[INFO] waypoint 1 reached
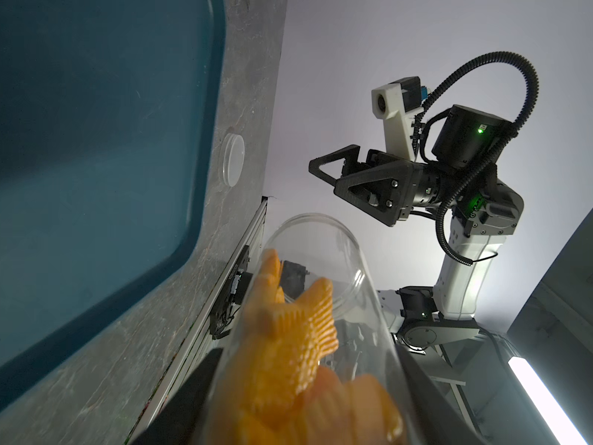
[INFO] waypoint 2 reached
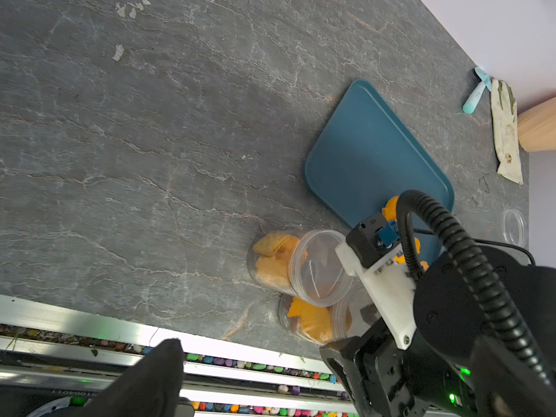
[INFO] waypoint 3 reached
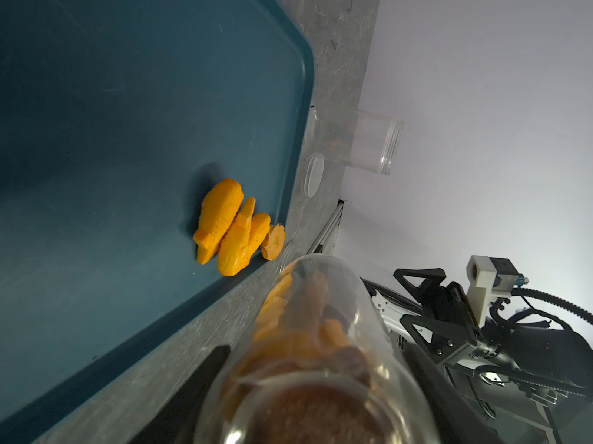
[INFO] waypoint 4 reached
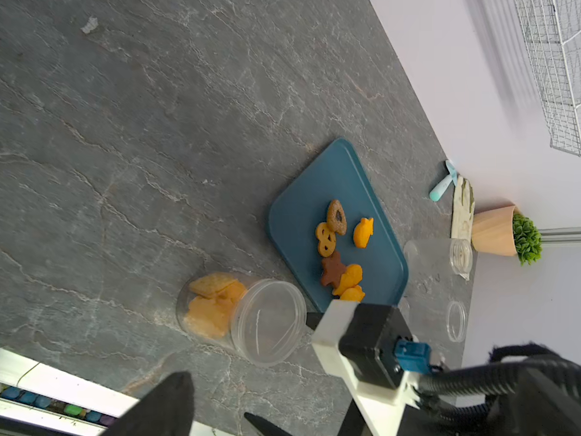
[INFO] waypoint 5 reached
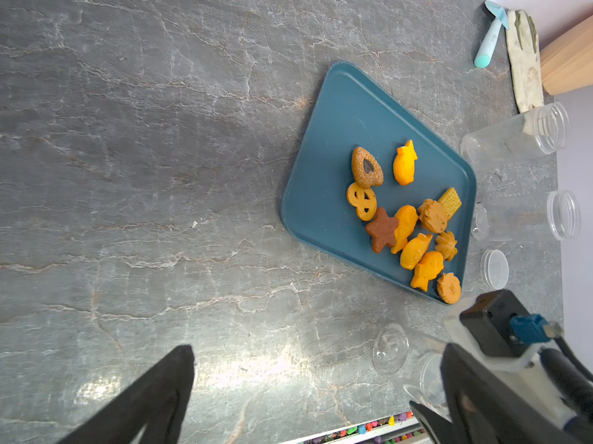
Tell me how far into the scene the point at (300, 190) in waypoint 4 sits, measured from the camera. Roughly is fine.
Approximately 456 millimetres

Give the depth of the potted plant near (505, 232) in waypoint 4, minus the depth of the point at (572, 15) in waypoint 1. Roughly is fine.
292 millimetres

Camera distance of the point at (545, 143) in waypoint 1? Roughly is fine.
Approximately 606 millimetres

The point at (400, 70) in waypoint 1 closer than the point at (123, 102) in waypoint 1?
Nope

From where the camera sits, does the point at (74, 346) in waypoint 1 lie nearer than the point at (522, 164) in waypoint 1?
Yep

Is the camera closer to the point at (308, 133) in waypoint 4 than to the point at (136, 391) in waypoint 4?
Nope

